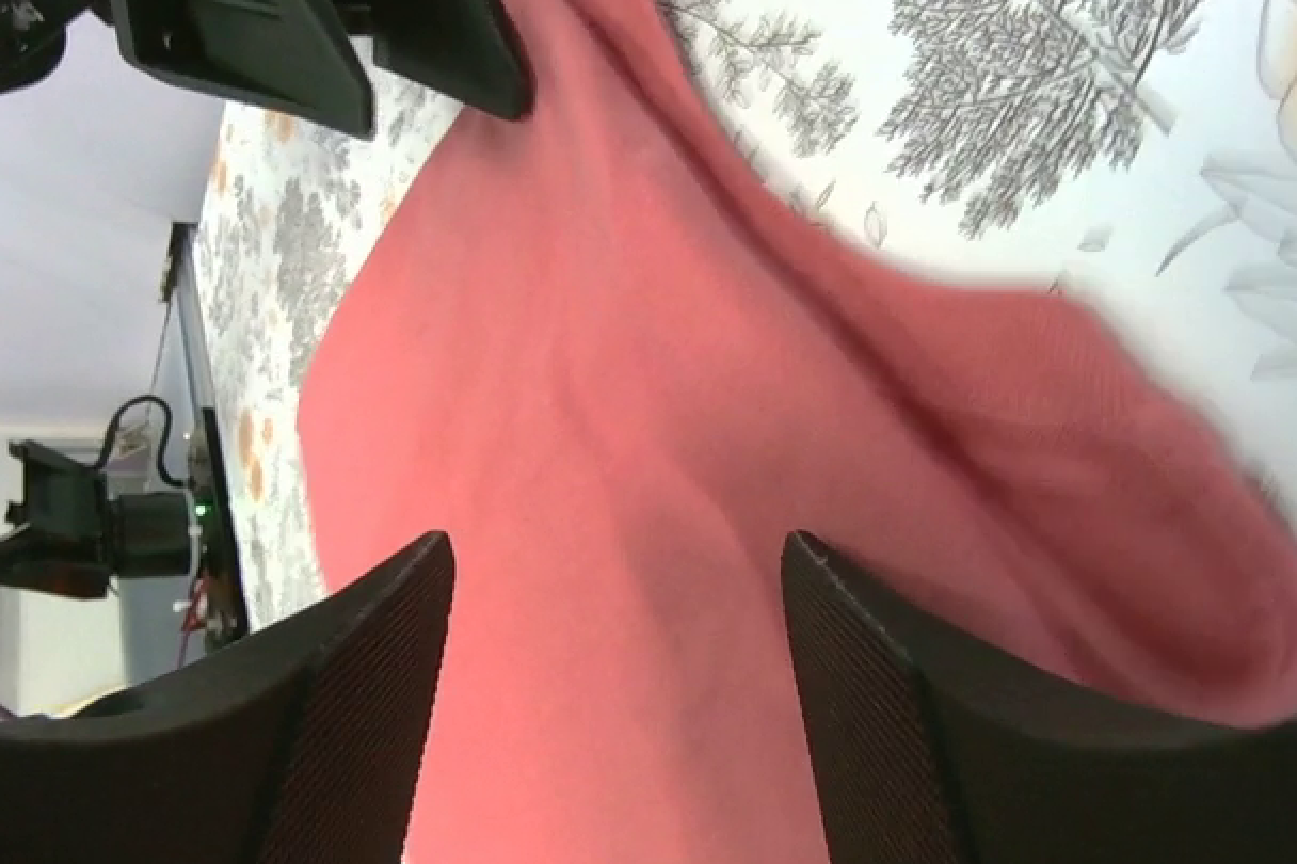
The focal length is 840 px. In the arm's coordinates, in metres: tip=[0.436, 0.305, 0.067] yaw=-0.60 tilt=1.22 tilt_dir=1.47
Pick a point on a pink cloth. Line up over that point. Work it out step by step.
Pink cloth: at (596, 365)
Spot straight below the gripper: (751, 545)
Error right in the image ≈ -0.048 m
Error up in the image ≈ 0.042 m
Image right, in the arm's axes = (cos(yaw), sin(yaw)) = (cos(-0.60), sin(-0.60)) = (0.825, -0.565)
Image up, in the arm's axes = (-sin(yaw), cos(yaw)) = (0.565, 0.825)
Move = error right × image right + error up × image up = -0.048 × (0.825, -0.565) + 0.042 × (0.565, 0.825) = (-0.016, 0.062) m
Target = tip + move = (0.436, 0.305) + (-0.016, 0.062) = (0.420, 0.367) m
Length of the move = √((-0.016)² + 0.062²) = 0.064 m
Lined up to begin with (within 0.02 m)? 0.064 ≥ 0.02, so no
